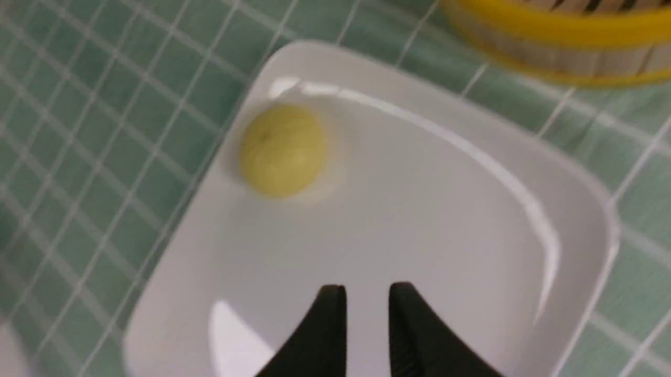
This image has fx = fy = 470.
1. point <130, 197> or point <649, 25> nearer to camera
point <649, 25>
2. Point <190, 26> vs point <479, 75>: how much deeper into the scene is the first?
about 10.0 centimeters
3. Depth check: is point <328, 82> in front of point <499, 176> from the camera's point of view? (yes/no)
no
